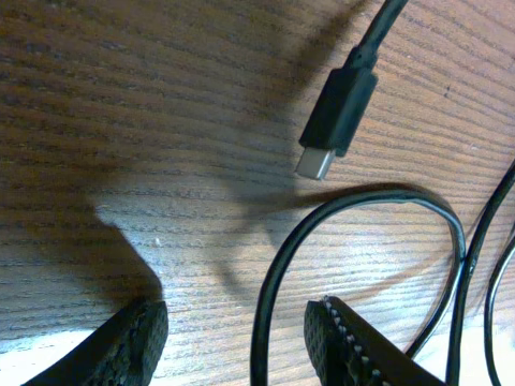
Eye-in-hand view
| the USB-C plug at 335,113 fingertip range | 59 mm. |
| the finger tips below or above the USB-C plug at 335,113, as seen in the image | Below. |
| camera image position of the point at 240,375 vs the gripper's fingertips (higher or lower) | Lower. |
